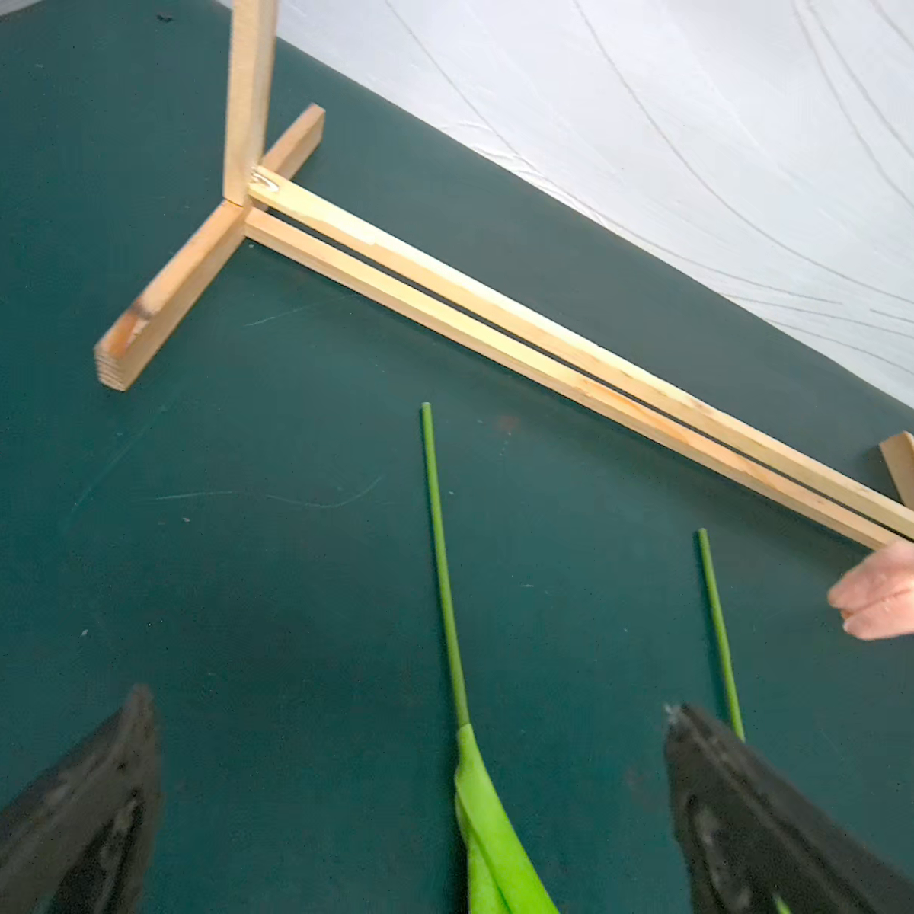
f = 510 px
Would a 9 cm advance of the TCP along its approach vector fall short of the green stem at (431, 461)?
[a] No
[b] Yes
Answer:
b
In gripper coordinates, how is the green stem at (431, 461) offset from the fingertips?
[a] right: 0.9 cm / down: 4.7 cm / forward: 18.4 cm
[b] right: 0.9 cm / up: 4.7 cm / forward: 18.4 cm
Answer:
a
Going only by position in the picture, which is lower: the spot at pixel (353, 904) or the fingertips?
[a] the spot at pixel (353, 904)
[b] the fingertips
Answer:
a
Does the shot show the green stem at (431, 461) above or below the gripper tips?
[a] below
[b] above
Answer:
b
